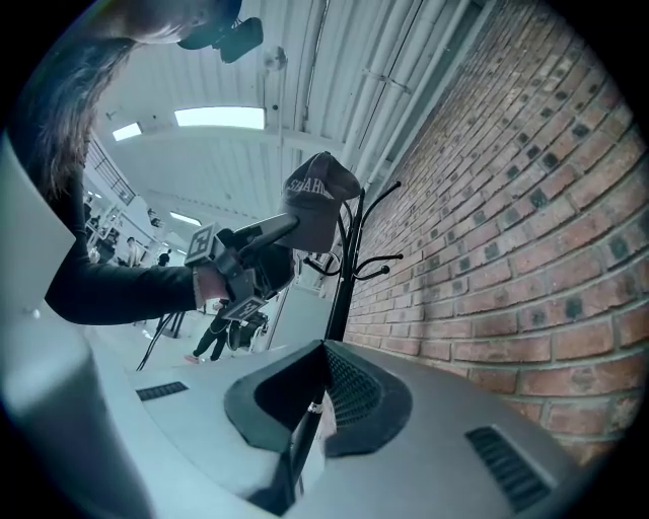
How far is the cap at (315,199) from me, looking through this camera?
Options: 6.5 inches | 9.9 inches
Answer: 9.9 inches
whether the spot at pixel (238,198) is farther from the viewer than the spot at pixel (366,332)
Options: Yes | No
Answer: Yes
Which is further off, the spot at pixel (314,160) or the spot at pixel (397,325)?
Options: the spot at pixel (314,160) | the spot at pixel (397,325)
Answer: the spot at pixel (397,325)
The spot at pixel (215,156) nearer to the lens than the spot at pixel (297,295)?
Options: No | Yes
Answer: No
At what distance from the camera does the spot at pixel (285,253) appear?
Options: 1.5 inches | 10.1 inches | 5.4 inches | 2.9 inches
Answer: 10.1 inches
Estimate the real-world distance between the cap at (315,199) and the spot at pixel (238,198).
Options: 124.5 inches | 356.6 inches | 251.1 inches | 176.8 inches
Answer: 124.5 inches
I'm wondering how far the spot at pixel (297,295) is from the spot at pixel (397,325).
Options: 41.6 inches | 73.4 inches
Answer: 41.6 inches
